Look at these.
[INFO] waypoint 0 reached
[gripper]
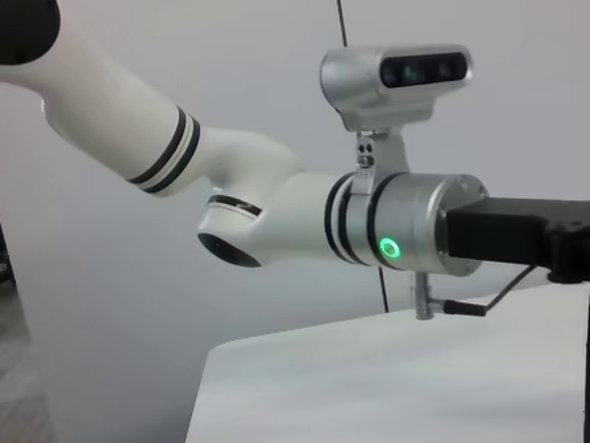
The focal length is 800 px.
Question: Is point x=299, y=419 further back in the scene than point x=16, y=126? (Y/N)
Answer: N

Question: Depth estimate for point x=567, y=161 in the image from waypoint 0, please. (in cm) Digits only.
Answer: 84

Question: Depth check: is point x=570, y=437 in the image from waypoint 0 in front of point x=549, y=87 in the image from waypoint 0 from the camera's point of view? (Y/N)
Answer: Y

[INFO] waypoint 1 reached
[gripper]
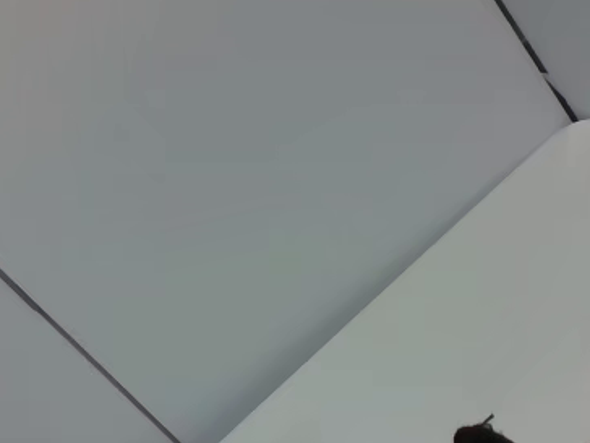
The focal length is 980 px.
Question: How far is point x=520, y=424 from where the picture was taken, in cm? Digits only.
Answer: 54

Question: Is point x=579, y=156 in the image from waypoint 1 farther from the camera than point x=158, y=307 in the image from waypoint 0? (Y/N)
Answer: N

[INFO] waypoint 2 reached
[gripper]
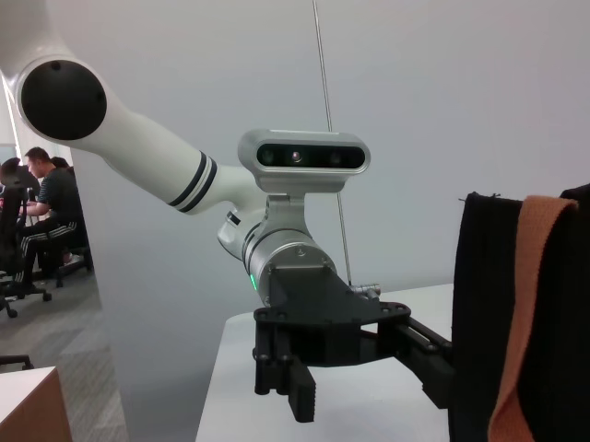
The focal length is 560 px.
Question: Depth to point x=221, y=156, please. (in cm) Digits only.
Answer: 82

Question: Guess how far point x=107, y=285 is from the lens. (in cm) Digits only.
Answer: 85

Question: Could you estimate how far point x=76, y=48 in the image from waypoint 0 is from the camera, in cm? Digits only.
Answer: 48

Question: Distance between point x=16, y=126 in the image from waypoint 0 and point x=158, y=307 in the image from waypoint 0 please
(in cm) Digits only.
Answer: 23

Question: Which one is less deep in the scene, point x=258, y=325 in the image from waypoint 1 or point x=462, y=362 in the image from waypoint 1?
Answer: point x=462, y=362 in the image from waypoint 1

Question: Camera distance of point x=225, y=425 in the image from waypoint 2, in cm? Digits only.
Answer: 49

